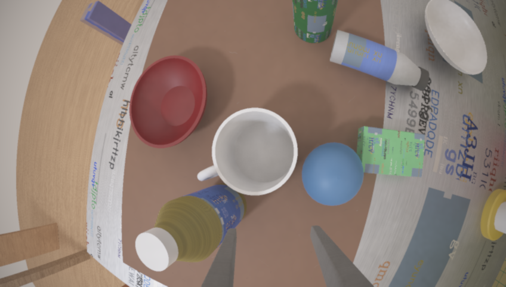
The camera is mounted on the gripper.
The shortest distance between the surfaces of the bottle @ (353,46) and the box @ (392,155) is 5.9 cm.
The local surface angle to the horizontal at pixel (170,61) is 70°.
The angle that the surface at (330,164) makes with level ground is 24°.
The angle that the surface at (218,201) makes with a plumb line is 0°.
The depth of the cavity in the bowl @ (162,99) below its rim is 3.7 cm.
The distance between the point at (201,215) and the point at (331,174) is 12.1 cm.
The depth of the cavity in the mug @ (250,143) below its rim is 6.5 cm.
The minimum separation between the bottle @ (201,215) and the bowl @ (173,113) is 6.5 cm.
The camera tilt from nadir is 12°.
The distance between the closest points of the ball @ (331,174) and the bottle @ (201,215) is 7.8 cm.
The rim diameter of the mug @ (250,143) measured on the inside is 7.8 cm.
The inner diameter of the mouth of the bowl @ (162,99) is 12.1 cm.
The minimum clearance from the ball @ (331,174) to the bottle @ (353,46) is 9.9 cm.
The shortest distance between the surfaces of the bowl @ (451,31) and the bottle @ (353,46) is 4.7 cm.
